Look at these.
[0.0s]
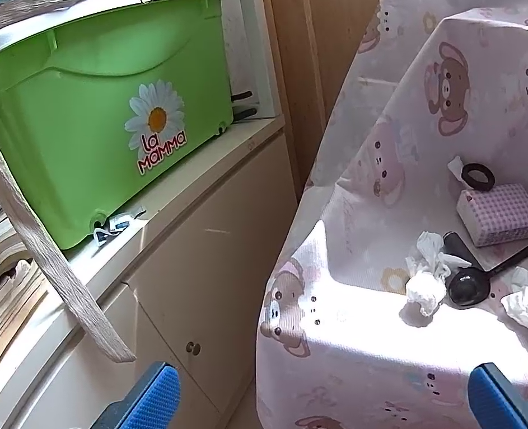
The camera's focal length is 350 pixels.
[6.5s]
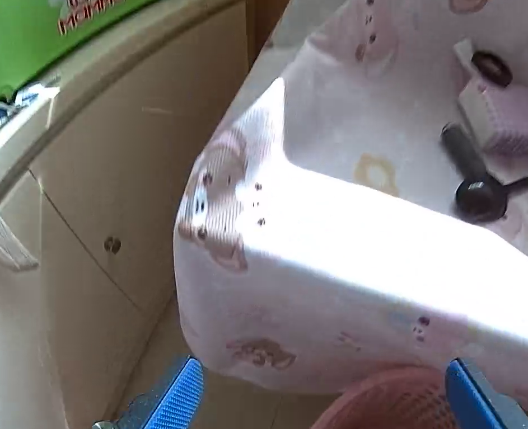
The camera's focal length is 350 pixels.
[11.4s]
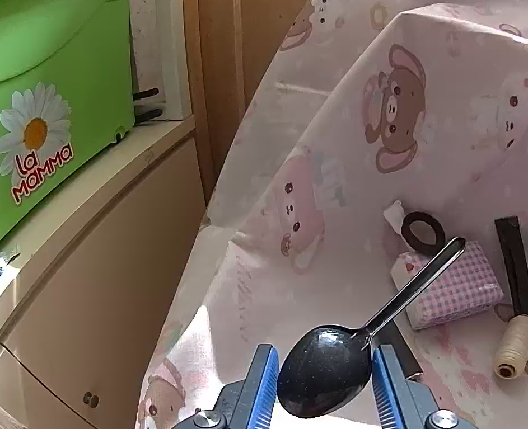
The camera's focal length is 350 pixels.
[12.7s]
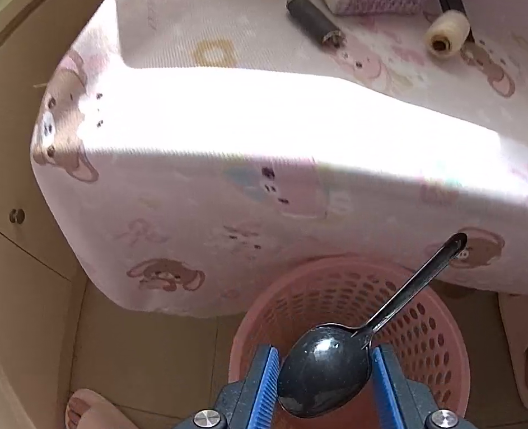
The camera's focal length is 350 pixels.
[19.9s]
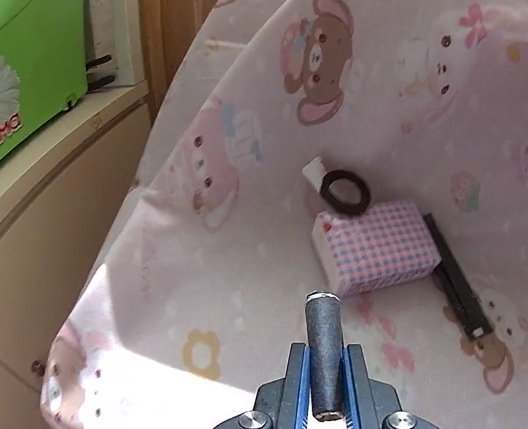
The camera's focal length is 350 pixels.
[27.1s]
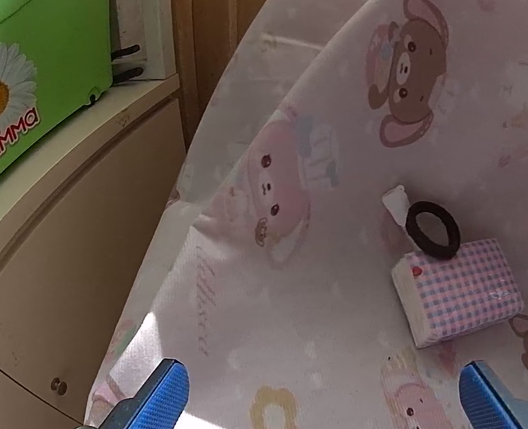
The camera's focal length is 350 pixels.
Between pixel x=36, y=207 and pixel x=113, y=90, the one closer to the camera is pixel x=36, y=207.
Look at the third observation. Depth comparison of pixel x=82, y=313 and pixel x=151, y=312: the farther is pixel x=151, y=312.
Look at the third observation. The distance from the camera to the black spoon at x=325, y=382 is 11.0 centimetres.
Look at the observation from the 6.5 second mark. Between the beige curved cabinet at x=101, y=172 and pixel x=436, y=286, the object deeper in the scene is the beige curved cabinet at x=101, y=172.
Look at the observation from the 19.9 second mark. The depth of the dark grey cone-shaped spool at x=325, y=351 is 11.0 centimetres.
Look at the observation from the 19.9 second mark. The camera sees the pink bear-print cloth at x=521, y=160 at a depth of 19.4 centimetres.
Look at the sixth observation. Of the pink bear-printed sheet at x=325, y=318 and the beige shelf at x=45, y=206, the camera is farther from the beige shelf.
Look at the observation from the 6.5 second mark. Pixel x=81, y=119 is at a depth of 30.7 centimetres.
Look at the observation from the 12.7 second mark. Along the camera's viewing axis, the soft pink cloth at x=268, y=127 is 15.0 centimetres out.
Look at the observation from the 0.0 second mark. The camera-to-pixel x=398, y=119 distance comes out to 30.7 centimetres.
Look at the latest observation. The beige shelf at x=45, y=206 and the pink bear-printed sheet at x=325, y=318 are 30.2 centimetres apart.
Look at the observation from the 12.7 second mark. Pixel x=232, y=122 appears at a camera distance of 15.2 centimetres.
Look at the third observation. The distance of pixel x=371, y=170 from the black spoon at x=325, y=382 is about 17.8 centimetres.
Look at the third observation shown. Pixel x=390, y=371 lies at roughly 9.3 centimetres from the camera.
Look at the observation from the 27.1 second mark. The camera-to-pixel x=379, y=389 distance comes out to 15.6 centimetres.
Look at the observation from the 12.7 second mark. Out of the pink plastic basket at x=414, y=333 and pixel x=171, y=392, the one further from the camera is pixel x=171, y=392.
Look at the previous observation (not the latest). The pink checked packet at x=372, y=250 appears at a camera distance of 20.4 centimetres.
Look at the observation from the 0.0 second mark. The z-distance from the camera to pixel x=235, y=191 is 55.4 centimetres.
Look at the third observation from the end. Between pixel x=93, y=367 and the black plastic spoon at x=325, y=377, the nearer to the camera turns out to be the black plastic spoon at x=325, y=377.
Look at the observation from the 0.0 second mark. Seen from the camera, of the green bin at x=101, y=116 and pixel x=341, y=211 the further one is the green bin at x=101, y=116.
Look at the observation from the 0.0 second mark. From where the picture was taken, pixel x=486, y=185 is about 27.2 centimetres away.
